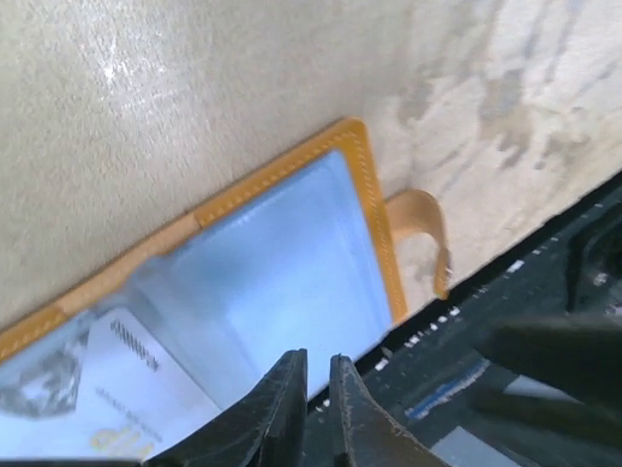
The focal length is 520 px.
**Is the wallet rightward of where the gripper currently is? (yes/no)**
no

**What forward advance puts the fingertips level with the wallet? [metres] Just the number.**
0.030

